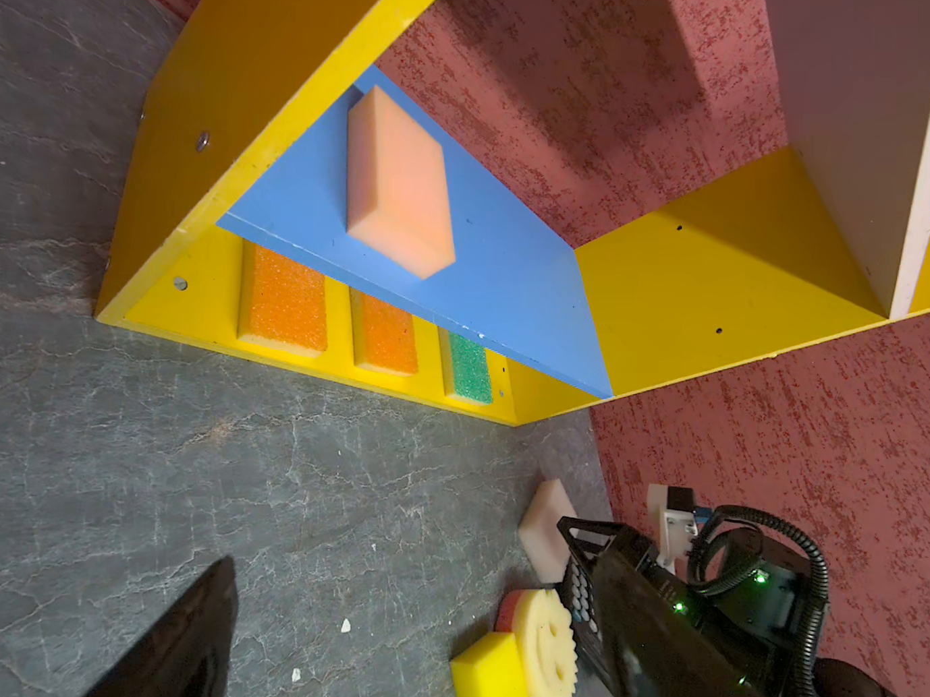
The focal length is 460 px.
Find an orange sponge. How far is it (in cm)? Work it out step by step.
Pixel: (283, 288)
Edge pixels: (241, 296), (325, 302)
Apparent size = sqrt((325 - 241)**2 + (302 - 296)**2) = 84 px
Physical size ~ 7.0 cm
Distance from the camera = focal length * physical size / apparent size = 460 * 7.0 / 84 = 38.3 cm
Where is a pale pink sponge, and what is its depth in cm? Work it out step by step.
Pixel: (401, 218)
Edge pixels: (383, 91), (404, 268)
Apparent size = sqrt((404 - 383)**2 + (268 - 91)**2) = 178 px
Physical size ~ 11.2 cm
Distance from the camera = focal length * physical size / apparent size = 460 * 11.2 / 178 = 28.9 cm
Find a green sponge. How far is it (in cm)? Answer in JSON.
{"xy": [468, 384], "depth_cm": 52.7}
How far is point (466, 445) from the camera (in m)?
0.54
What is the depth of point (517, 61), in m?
0.51
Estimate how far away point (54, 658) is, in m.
0.22
